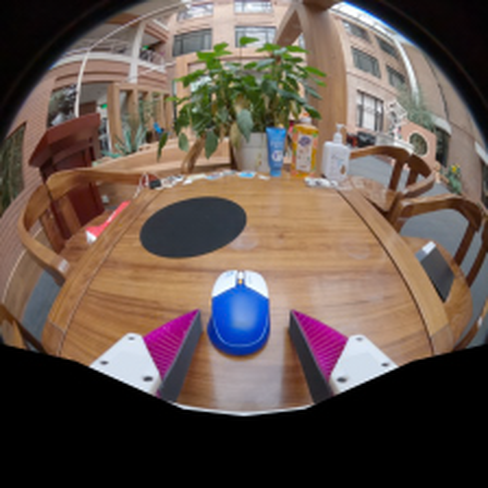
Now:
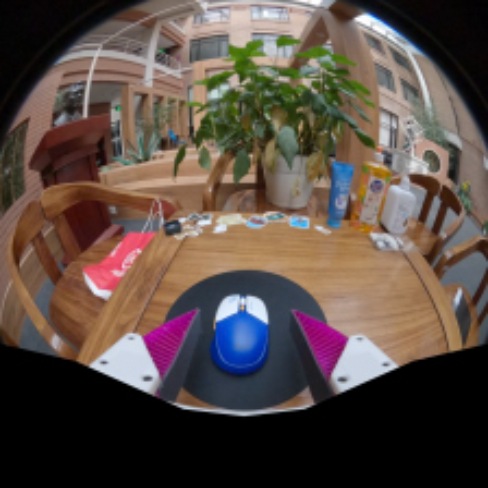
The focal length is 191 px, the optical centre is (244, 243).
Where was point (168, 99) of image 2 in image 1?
[153, 93]
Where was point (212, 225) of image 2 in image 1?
[183, 180]
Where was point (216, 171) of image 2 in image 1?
[193, 150]
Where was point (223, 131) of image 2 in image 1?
[198, 119]
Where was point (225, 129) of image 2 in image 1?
[200, 117]
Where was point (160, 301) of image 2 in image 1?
[142, 217]
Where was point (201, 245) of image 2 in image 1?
[173, 190]
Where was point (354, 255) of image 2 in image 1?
[283, 189]
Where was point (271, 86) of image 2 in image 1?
[234, 79]
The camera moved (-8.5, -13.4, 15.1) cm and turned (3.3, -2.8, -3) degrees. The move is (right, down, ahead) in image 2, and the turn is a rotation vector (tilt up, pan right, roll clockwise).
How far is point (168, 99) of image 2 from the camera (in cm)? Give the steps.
In image 1: (153, 93)
Lens distortion: too large to triangulate
Depth by eye ≈ 484.5 cm
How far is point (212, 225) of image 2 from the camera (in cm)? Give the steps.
In image 1: (183, 180)
Lens distortion: too large to triangulate
Depth by eye ≈ 44.2 cm
